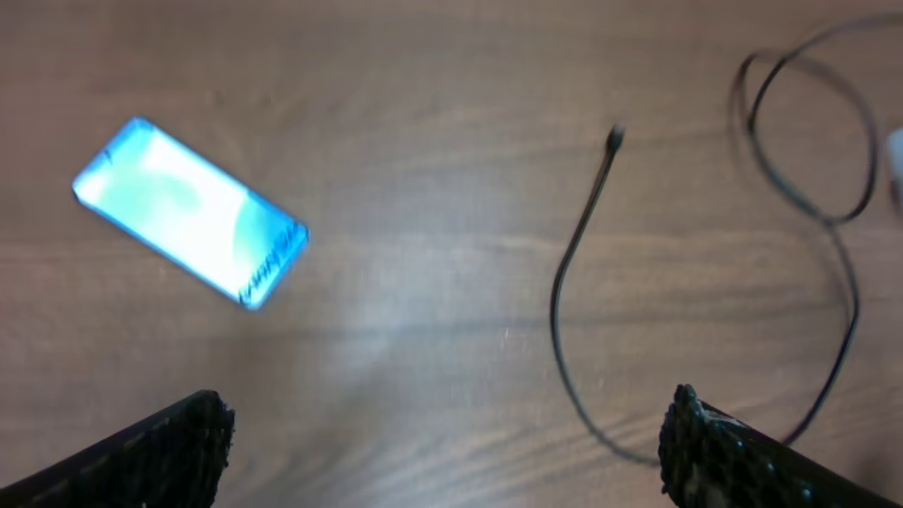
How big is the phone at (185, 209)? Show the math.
Actual span ≈ 15.8 cm
Endpoints: (101, 153), (283, 274)
Span in the image = √((283 − 101)² + (274 − 153)²) = 219 px
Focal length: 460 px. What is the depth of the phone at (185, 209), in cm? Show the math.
Distance = focal length × actual span ÷ span in the image = 460 × 15.8 ÷ 219 = 33.2 cm
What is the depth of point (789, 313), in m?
0.467
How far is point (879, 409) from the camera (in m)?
0.475
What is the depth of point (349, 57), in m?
0.401
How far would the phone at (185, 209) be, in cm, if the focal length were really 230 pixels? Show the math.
Distance = focal length × actual span ÷ span in the image = 230 × 15.8 ÷ 219 = 16.6 cm
